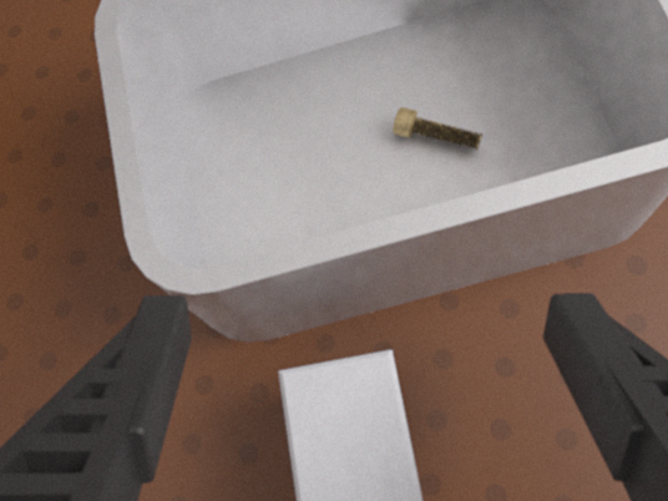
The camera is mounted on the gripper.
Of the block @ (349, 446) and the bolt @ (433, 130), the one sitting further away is the bolt.
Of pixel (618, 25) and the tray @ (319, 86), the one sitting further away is the tray @ (319, 86).
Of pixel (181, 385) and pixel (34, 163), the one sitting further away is pixel (34, 163).
